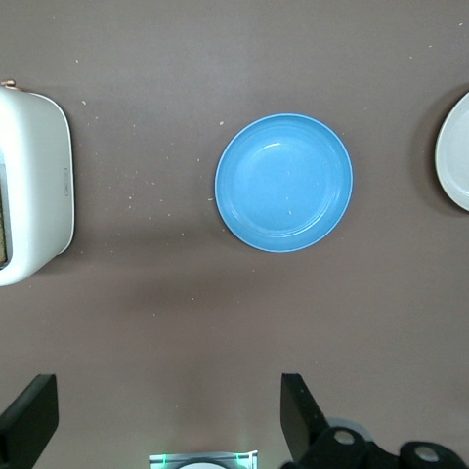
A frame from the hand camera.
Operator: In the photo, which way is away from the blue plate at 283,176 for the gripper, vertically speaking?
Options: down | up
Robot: down
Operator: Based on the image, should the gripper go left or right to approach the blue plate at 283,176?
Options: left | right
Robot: right
